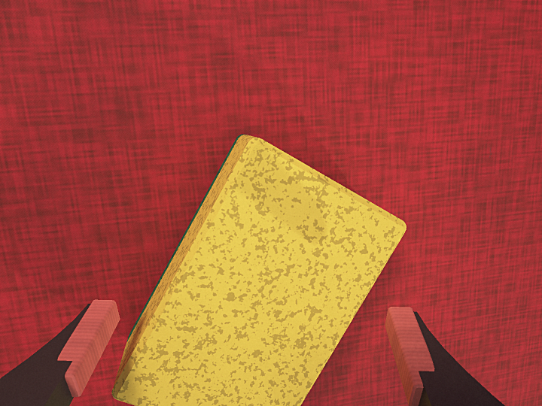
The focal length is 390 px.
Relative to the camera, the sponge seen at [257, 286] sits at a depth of 5 inches.
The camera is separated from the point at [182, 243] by 6 inches.
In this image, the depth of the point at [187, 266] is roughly 5 inches.
